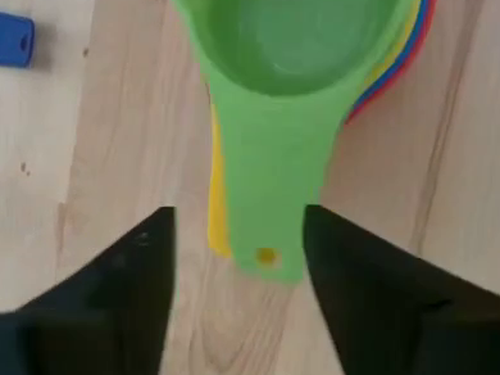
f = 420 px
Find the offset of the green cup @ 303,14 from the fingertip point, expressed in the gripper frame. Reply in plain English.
Should be 1.0 inches to the right, 2.0 inches up and 2.4 inches forward.
